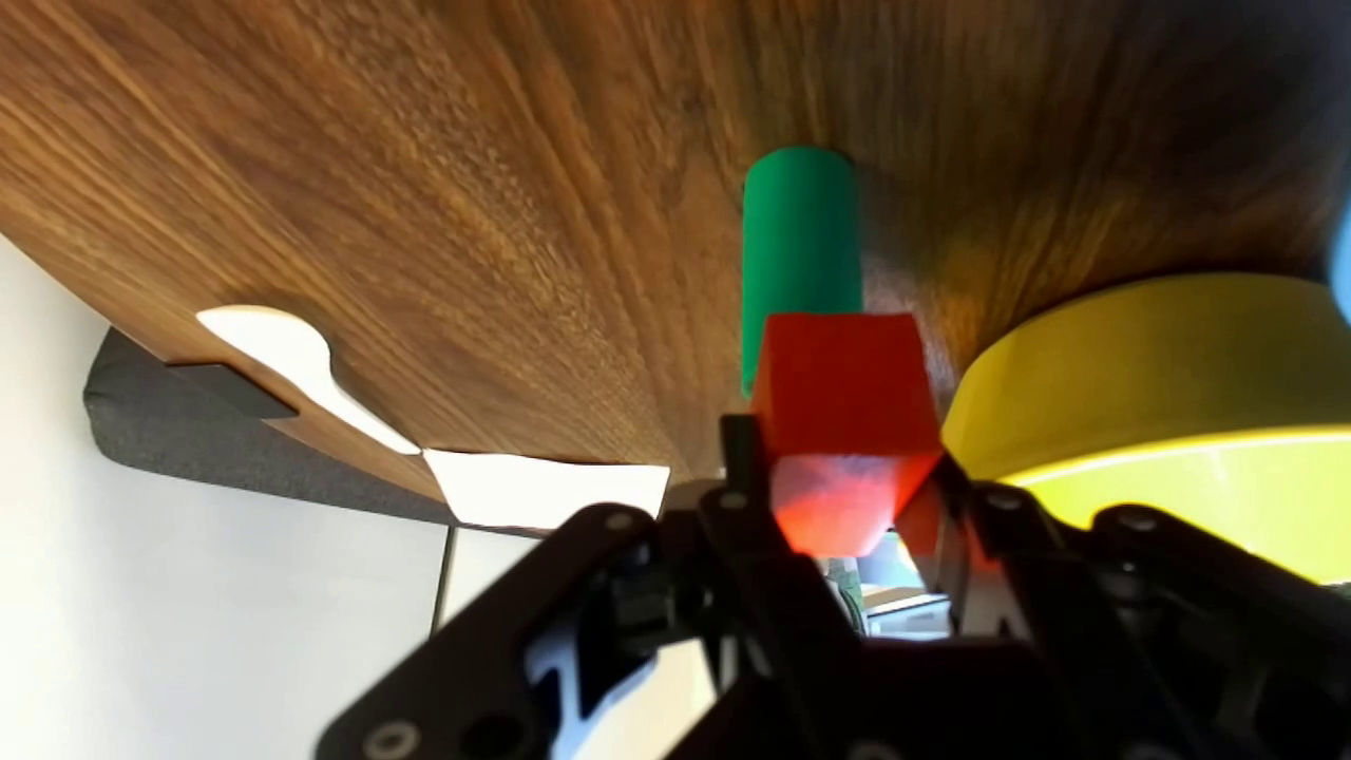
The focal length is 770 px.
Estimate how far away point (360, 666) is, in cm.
160.1
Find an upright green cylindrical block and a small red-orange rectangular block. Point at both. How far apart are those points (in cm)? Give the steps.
Upright green cylindrical block: at (799, 244), depth ≈ 17.8 cm
Small red-orange rectangular block: at (848, 388), depth ≈ 14.0 cm
Gap in the image plane ≈ 3.3 cm
Depth gap = 17.8 − 14.0 = 3.8 cm
Total distance = √(gap in the image plane² + depth gap²) = √(3.3² + 3.8²) = 5.0 cm
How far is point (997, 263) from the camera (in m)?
0.23
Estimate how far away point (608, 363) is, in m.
0.30
